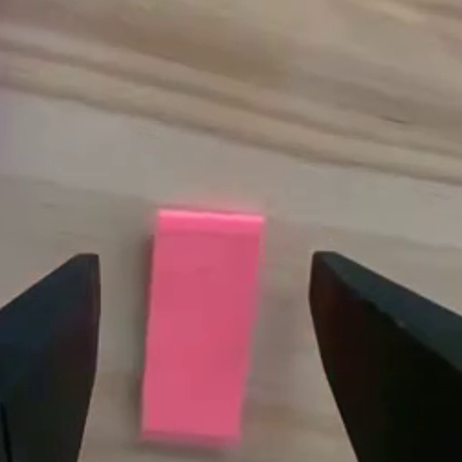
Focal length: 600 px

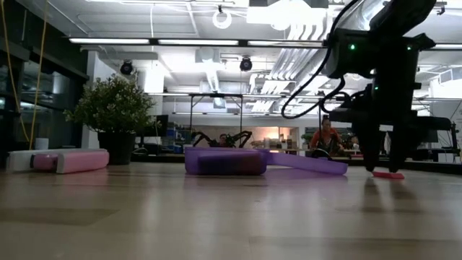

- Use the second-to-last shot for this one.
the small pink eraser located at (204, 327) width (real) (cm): 2.0
